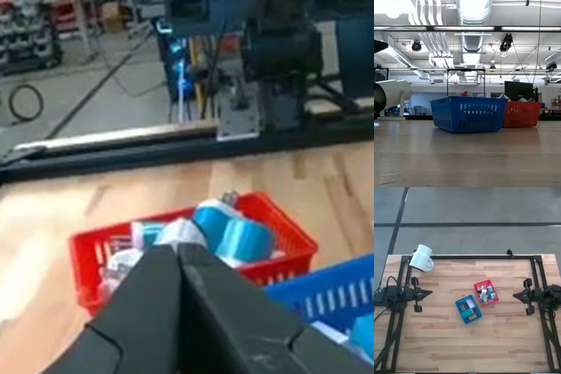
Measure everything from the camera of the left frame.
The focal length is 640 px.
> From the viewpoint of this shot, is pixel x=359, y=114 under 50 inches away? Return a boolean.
true
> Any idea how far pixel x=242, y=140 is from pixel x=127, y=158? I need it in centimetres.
14.2 centimetres
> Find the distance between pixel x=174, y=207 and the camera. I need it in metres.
0.644 metres
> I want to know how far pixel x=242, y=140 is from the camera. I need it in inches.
29.7 inches
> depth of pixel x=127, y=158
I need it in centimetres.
77.8 centimetres
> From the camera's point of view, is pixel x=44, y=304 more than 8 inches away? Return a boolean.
true
